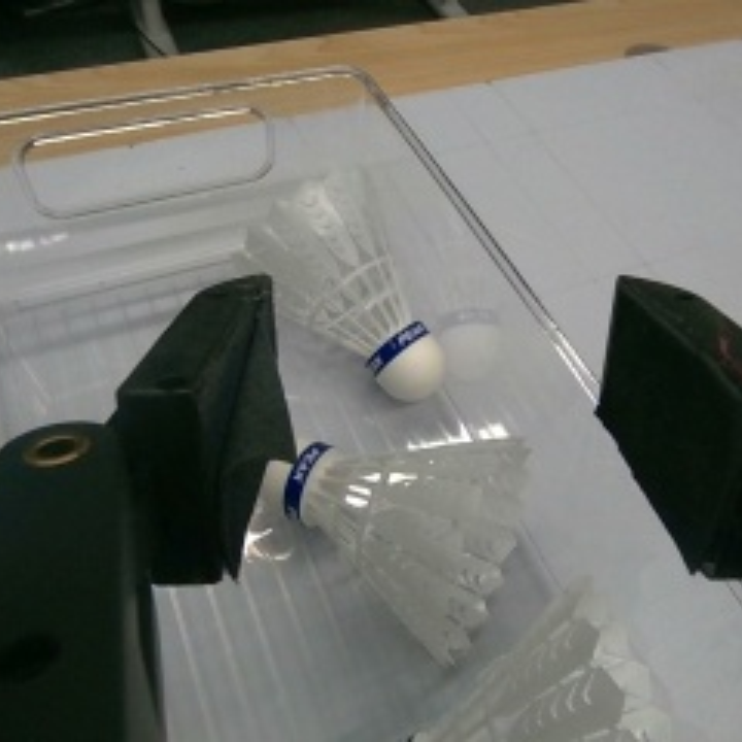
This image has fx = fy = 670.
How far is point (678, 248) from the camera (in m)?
0.323
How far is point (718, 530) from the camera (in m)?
0.084
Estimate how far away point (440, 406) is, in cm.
25.4
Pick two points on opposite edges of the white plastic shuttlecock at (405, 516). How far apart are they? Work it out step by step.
Physical size: about 4.9 cm
Endpoints: (357, 570), (473, 442)
Apparent size = sqrt((473 - 357)^2 + (570 - 442)^2) = 173 px
